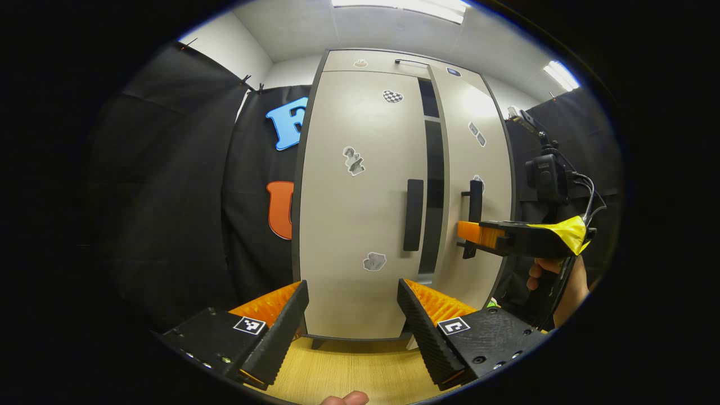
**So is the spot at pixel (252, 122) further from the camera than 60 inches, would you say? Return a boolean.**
false

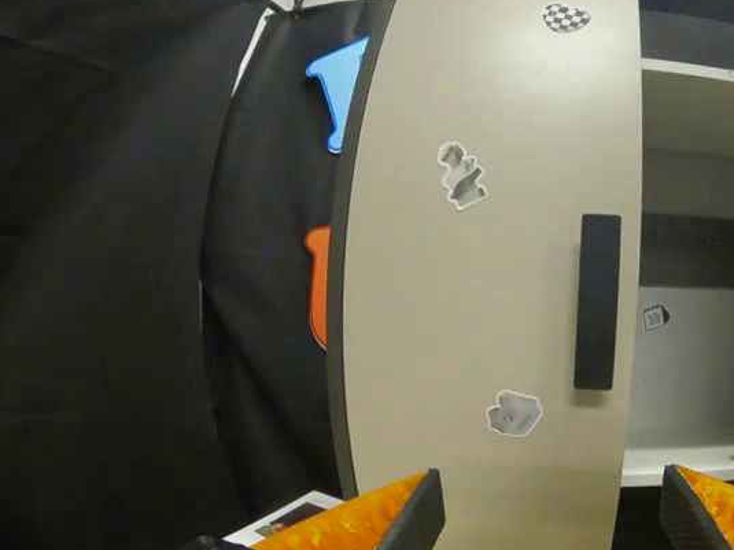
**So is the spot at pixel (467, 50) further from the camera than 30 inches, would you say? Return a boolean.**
false

